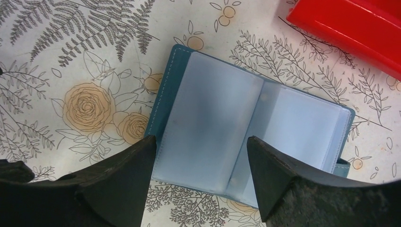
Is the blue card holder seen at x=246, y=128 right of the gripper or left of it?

Right, that's it.

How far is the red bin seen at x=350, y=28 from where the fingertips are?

About 4.9 inches.

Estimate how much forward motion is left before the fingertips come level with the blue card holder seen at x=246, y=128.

I'd say 0.5 inches.

